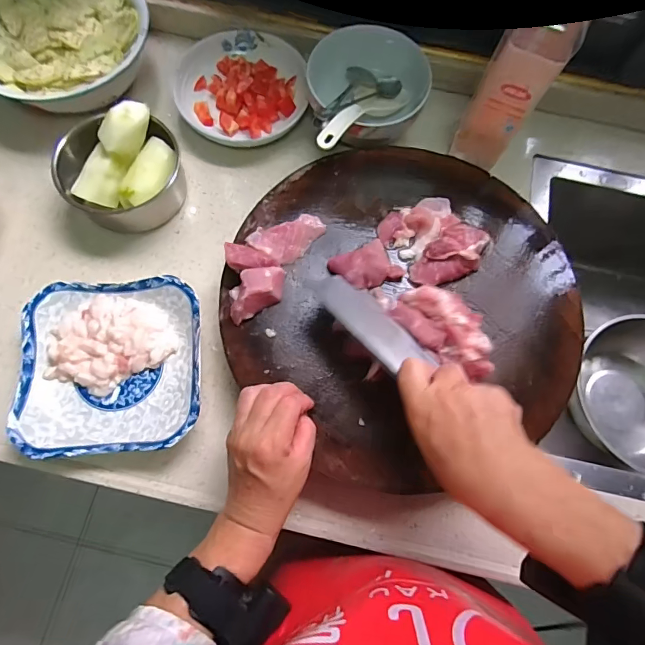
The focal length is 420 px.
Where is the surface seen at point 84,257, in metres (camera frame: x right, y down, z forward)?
(-0.284, -0.078, 0.503)

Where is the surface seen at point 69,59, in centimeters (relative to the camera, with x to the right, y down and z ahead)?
(-31.2, -32.3, 51.8)

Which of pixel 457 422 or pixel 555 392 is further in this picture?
pixel 555 392

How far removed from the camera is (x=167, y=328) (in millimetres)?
452

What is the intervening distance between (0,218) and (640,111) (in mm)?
845

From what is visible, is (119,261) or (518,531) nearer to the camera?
(518,531)

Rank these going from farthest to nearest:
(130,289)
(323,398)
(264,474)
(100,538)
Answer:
(100,538)
(130,289)
(323,398)
(264,474)

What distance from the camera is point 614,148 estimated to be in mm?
603

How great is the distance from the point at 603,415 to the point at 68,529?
1818mm

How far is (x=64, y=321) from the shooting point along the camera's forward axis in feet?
1.479

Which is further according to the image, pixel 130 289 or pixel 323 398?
pixel 130 289

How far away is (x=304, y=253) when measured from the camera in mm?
456

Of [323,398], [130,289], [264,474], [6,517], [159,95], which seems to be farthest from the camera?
[6,517]

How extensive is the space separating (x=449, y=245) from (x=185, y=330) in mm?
297

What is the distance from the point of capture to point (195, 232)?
516 millimetres

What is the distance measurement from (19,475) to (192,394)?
1.450 meters

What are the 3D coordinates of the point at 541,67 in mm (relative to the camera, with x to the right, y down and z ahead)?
(210, -245, 403)

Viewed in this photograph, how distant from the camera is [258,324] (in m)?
0.429

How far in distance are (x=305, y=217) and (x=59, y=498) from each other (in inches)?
66.06

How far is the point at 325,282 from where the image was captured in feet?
1.349

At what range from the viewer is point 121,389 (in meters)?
0.439

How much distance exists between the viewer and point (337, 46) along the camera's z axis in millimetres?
534

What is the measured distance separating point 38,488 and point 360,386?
64.09 inches
